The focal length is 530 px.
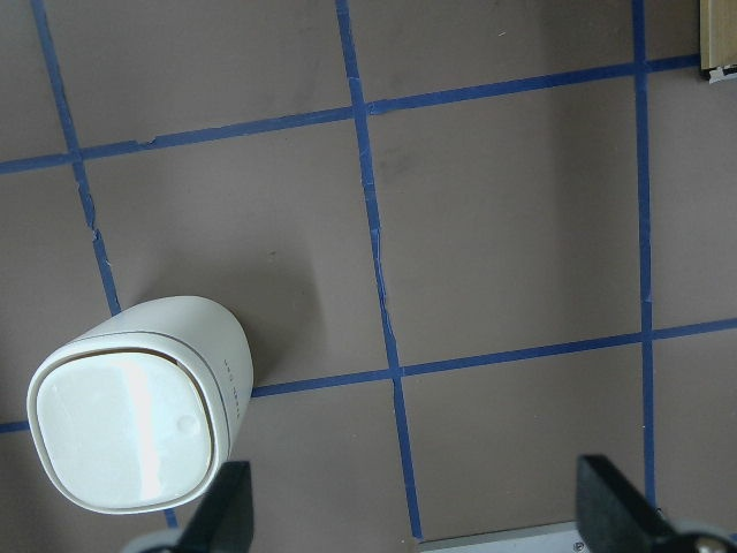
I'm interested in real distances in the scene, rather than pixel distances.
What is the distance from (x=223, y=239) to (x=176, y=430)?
17.4cm

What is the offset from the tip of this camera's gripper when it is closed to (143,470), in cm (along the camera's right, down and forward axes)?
(-17.1, 7.7, 20.8)

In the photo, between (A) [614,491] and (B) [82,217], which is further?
(B) [82,217]

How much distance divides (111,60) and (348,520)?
47.5 centimetres

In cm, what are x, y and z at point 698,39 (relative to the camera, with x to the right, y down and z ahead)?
(26.6, -19.2, 43.5)

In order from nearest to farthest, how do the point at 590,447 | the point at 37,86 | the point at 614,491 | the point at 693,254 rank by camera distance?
the point at 614,491 → the point at 37,86 → the point at 693,254 → the point at 590,447

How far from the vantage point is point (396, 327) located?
49.1 cm

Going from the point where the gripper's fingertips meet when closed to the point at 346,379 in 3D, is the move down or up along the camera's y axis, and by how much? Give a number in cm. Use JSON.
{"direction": "down", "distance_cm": 4.1}

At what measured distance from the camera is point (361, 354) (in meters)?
0.50

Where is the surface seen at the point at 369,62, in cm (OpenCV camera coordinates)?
(-0.5, -17.2, 43.6)

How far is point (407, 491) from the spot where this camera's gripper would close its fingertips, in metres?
0.41

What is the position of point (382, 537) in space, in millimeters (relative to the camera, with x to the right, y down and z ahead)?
(8, 271, 544)

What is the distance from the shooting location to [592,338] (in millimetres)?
497

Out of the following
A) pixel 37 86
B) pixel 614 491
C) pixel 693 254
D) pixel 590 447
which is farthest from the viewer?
pixel 590 447

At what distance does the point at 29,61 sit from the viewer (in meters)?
0.43

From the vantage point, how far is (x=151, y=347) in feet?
1.15

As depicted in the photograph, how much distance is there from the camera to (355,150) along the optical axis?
453 millimetres

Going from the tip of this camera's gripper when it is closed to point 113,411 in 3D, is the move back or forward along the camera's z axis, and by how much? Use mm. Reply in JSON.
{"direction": "forward", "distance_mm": 197}

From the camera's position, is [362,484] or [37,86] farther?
[362,484]

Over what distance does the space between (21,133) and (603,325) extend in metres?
0.54

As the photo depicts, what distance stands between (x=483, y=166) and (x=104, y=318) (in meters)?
0.36

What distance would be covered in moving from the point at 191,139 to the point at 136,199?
2.83 inches

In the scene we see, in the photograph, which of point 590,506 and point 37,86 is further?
point 37,86

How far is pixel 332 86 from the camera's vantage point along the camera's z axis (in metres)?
0.44

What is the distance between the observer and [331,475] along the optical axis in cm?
52.6

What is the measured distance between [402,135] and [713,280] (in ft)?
1.03

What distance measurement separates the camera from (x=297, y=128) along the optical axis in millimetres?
448
